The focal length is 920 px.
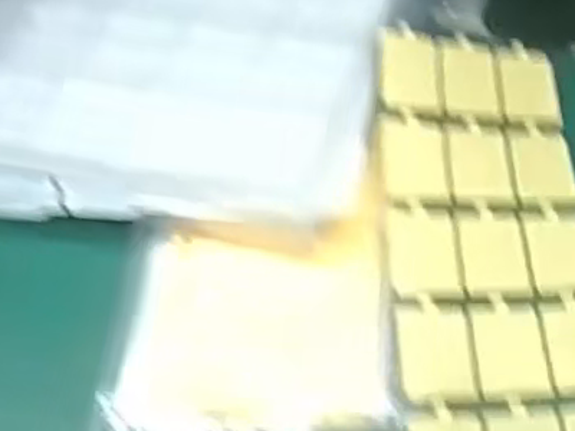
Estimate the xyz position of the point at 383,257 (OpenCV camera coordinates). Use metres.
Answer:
(0.038, 0.017, 0.363)

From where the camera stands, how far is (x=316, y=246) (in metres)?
0.369

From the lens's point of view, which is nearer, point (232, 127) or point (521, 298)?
point (521, 298)

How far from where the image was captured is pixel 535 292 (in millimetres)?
359

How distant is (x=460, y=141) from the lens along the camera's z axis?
0.389 meters

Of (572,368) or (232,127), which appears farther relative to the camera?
(232,127)

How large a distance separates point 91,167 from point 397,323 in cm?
14.6

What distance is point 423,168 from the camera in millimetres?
380

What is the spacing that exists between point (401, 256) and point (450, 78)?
90mm

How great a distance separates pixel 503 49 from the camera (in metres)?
0.413

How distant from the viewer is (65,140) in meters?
0.406

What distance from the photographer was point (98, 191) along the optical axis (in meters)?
0.394

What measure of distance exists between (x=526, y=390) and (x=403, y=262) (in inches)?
2.69

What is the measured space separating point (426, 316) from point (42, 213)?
168mm

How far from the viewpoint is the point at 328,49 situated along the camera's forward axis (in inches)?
15.90

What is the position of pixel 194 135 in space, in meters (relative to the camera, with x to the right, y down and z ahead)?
(-0.039, -0.034, 0.396)

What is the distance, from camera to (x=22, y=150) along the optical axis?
40.7 cm

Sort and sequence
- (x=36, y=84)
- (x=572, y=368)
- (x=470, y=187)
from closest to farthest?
(x=572, y=368) < (x=470, y=187) < (x=36, y=84)

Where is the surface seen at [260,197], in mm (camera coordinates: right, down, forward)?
(-10, -7, 378)

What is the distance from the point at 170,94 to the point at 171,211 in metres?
0.058

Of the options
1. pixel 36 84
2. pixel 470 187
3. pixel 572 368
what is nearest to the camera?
pixel 572 368

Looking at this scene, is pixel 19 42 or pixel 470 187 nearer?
pixel 470 187

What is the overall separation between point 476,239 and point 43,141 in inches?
7.44
